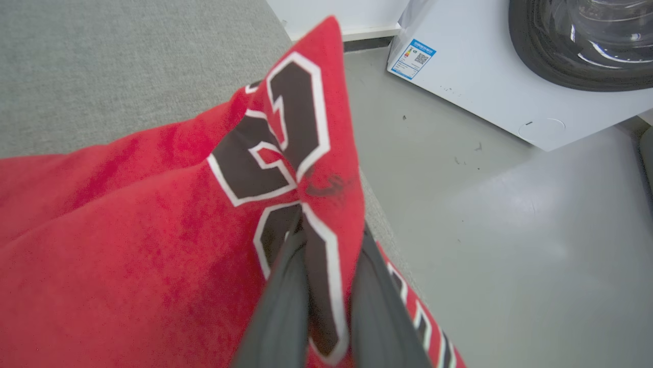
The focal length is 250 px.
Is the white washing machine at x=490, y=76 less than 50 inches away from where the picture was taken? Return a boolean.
True
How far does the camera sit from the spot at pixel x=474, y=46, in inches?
Around 22.6 inches
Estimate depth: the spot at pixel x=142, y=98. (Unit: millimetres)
Around 134 millimetres
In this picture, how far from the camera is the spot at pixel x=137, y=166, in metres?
Around 0.108 metres
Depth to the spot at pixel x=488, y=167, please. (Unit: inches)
Around 26.9 inches
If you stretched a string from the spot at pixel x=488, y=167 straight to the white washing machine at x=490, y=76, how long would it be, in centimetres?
Around 23.6 centimetres
